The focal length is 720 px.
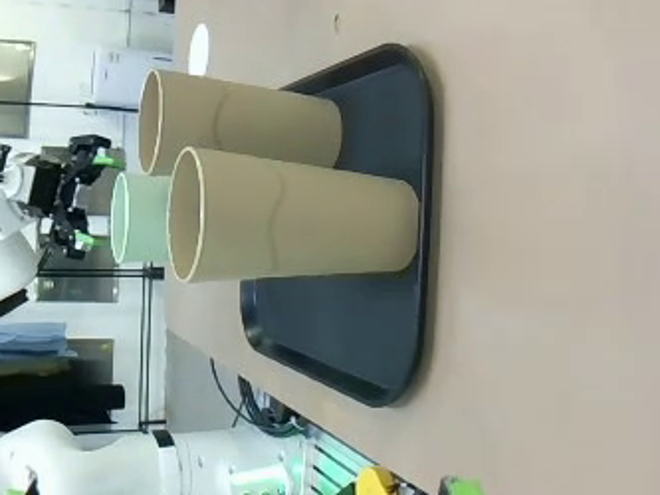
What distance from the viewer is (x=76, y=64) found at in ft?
13.91

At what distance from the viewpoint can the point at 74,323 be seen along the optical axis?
4107 millimetres

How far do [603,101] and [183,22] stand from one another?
86.8 centimetres

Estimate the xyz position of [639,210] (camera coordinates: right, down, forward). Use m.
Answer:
(0.149, -0.019, 0.326)

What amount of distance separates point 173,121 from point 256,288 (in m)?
0.26

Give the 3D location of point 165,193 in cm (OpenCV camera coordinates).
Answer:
(-15.0, -5.1, 65.3)

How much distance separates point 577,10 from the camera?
361 mm

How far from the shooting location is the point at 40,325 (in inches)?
153.94

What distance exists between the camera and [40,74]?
4.15m

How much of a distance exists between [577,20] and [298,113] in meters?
0.27

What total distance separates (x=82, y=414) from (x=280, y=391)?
3650 mm

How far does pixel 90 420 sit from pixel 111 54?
2280 mm

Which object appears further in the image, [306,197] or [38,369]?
[38,369]

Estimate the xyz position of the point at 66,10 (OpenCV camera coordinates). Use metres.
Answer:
(-1.633, -1.541, 4.231)

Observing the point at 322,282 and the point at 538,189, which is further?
the point at 322,282

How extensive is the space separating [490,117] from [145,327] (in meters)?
4.09

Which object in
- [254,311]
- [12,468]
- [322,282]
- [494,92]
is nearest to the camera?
[494,92]

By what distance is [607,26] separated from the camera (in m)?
0.34

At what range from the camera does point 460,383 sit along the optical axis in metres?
0.45

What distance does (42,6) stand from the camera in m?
4.17

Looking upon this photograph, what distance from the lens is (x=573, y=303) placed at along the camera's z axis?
36.4 centimetres

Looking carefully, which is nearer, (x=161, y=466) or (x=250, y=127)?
(x=250, y=127)

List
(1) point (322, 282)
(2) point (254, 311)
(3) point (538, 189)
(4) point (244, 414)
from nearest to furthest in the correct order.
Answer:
1. (3) point (538, 189)
2. (1) point (322, 282)
3. (2) point (254, 311)
4. (4) point (244, 414)
